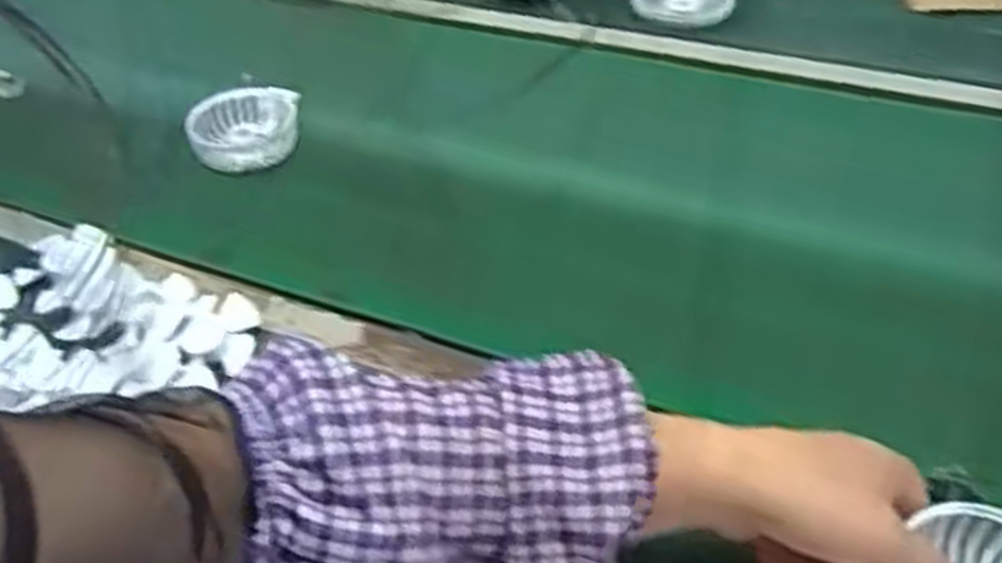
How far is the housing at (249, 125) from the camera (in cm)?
92.0
